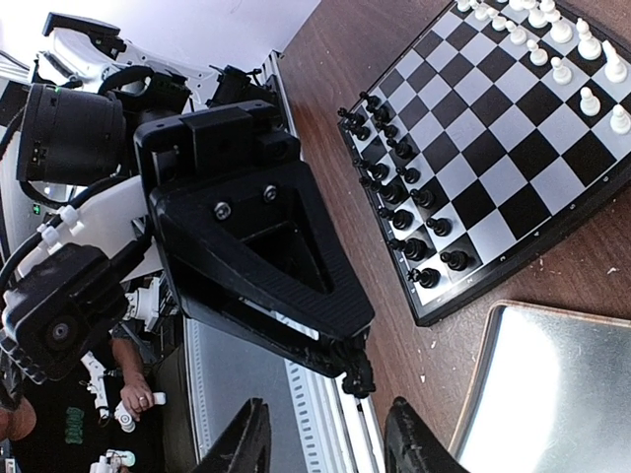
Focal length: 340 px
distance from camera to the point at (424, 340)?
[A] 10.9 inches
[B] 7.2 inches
[A] 10.9 inches
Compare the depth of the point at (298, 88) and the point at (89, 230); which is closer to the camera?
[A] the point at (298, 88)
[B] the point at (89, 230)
[B] the point at (89, 230)
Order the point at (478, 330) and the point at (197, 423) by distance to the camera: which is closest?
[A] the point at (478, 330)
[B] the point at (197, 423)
[A] the point at (478, 330)
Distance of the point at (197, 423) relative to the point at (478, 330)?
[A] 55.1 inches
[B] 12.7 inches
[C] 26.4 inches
[C] 26.4 inches
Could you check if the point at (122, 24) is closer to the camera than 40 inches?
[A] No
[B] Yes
[B] Yes
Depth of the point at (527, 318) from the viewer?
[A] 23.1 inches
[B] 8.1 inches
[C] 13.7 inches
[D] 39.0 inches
[B] 8.1 inches
